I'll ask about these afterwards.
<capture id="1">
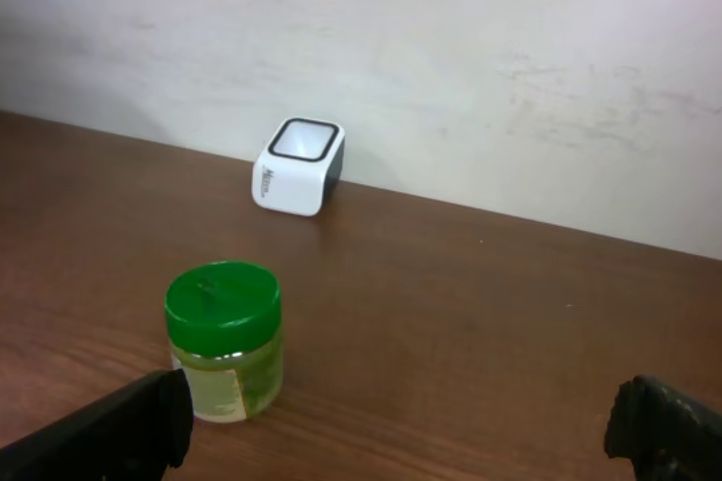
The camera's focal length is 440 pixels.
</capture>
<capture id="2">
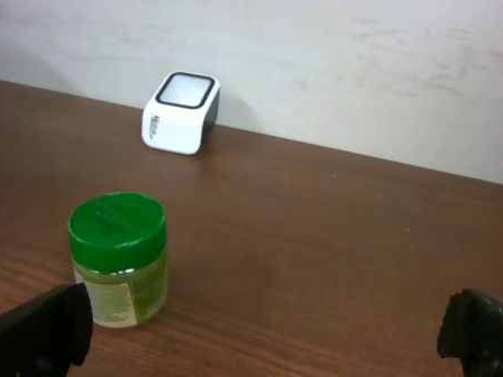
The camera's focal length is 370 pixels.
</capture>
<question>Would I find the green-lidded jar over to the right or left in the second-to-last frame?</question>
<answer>left</answer>
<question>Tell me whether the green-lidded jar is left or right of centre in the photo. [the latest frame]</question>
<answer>left</answer>
